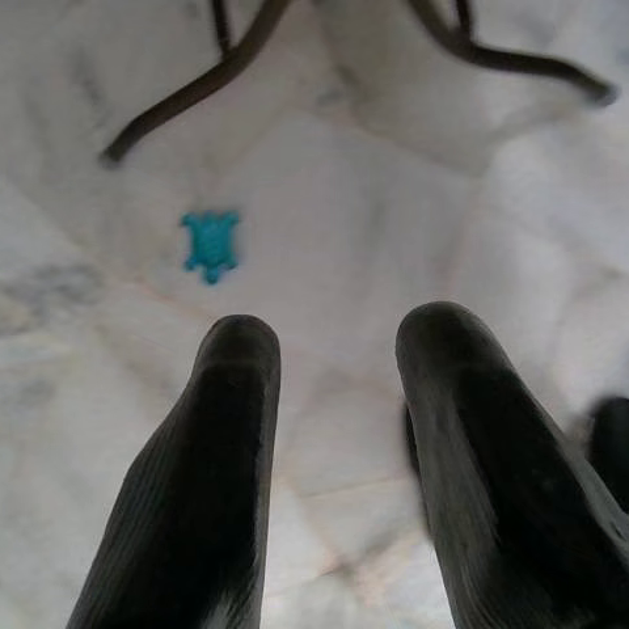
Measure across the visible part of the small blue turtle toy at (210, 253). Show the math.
Real size ≈ 8.8 cm
Endpoints: (210, 211), (210, 283)
Size in the image = 283 - 211 = 72 px
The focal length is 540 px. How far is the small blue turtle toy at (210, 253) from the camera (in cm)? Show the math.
Depth = focal length · real size / size in the image = 540 · 8.8 / 72 = 66.0 cm
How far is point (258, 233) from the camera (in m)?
0.667
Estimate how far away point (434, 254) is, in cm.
65.5
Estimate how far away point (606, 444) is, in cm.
62.9
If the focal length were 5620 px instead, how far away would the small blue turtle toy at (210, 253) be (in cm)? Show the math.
Depth = focal length · real size / size in the image = 5620 · 8.8 / 72 = 686.9 cm
